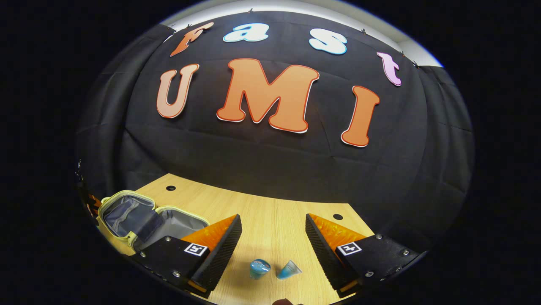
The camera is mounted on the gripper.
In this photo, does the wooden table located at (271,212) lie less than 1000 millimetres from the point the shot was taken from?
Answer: Yes
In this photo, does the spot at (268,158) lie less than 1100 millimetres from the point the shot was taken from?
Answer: Yes
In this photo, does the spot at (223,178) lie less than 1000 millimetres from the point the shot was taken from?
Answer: Yes
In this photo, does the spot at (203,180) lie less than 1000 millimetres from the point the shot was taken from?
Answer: Yes
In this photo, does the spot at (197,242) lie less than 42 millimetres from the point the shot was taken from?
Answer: No
